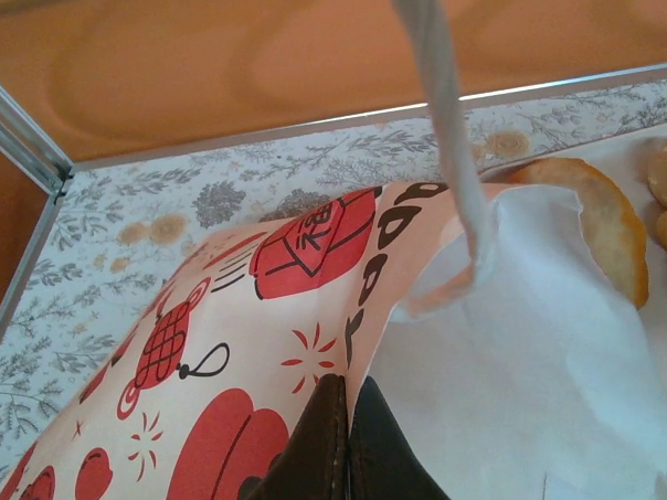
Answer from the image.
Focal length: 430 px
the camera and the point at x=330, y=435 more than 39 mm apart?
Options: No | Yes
Yes
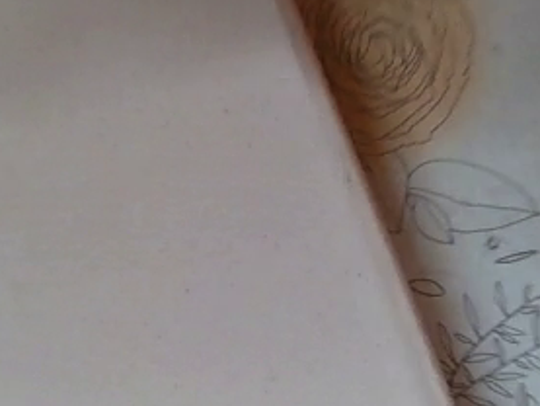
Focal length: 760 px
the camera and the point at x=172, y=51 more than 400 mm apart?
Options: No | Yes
No
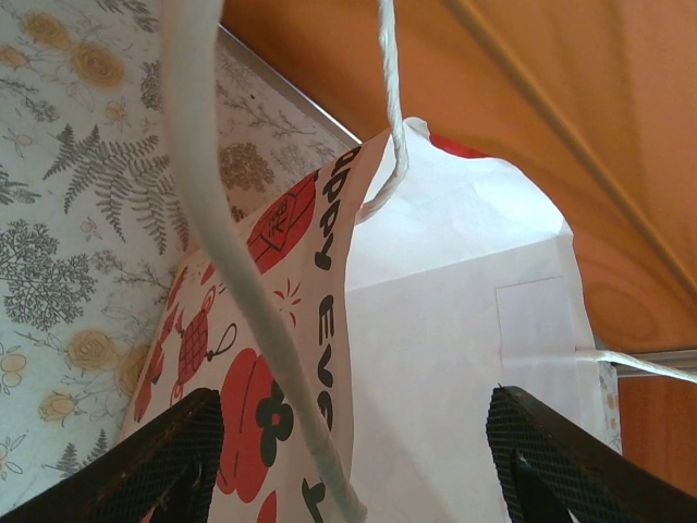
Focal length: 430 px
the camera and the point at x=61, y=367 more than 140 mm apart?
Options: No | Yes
Yes
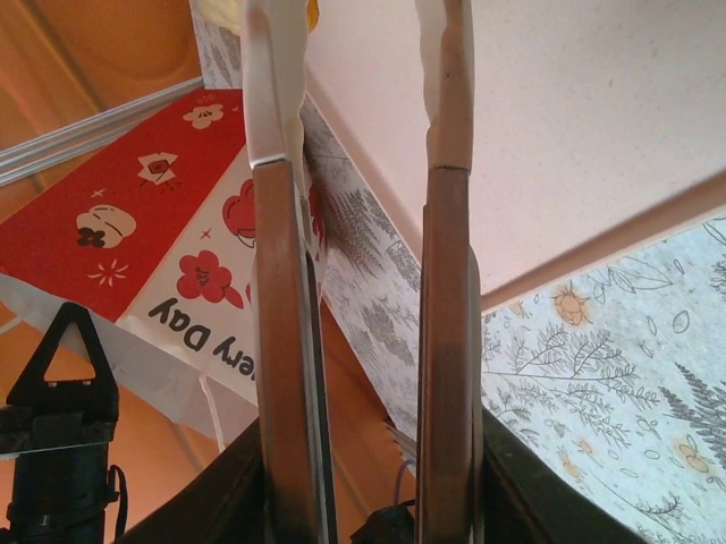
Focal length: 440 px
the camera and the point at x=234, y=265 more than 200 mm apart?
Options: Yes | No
Yes
